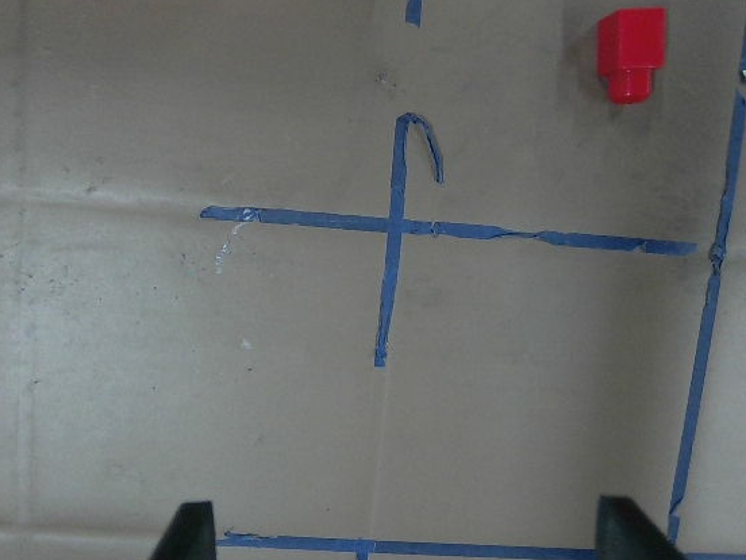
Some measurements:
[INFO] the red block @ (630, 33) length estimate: 5.8 cm
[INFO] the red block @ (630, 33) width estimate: 4.1 cm
